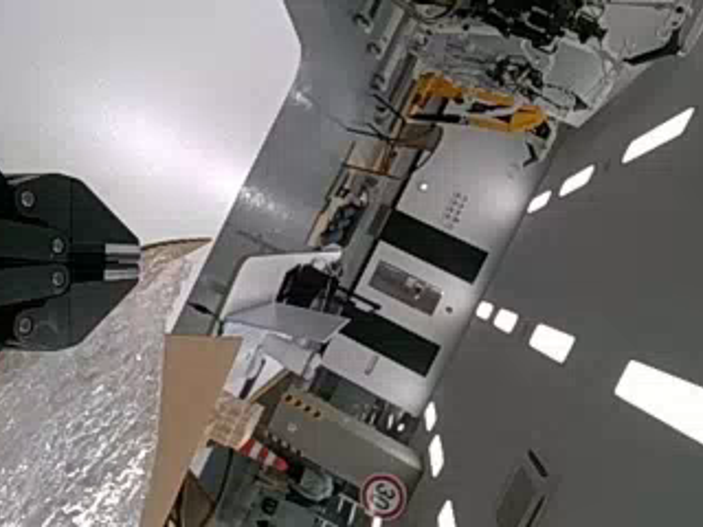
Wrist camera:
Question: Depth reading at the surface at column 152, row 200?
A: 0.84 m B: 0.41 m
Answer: B: 0.41 m

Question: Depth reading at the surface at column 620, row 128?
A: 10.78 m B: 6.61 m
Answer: B: 6.61 m

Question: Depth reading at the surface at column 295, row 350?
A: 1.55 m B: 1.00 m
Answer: A: 1.55 m

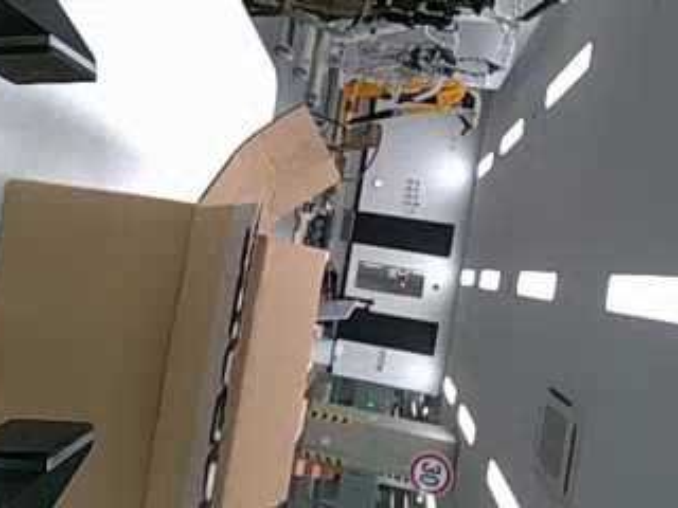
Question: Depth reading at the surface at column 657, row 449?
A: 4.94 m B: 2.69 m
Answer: B: 2.69 m

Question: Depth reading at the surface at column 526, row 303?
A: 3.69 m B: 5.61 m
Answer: B: 5.61 m

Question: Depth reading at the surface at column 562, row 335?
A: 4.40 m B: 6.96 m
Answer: A: 4.40 m

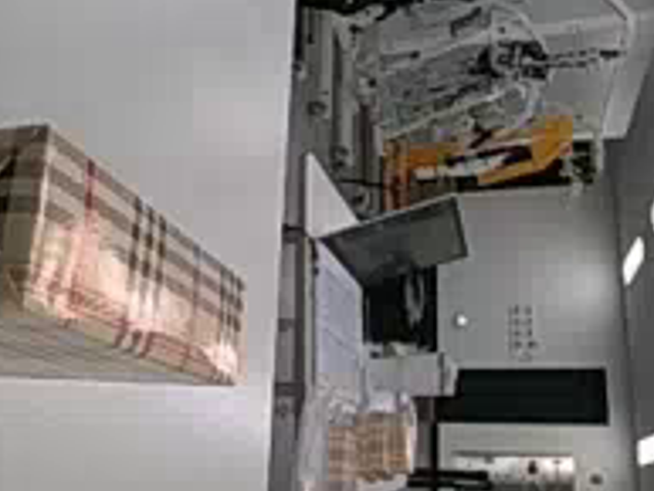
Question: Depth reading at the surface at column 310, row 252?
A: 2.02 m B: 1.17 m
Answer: B: 1.17 m

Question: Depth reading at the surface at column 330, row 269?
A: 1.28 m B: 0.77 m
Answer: A: 1.28 m

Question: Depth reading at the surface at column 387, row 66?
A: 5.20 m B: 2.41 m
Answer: A: 5.20 m

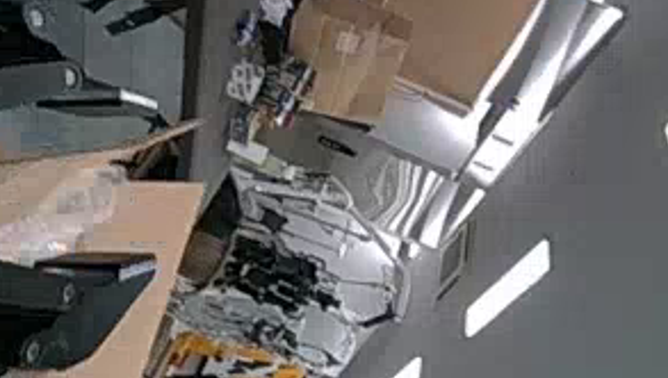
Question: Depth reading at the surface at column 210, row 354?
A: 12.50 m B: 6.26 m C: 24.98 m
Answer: B: 6.26 m

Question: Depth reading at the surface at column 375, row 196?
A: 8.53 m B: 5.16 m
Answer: B: 5.16 m

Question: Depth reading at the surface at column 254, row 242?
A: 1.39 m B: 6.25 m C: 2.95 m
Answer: C: 2.95 m

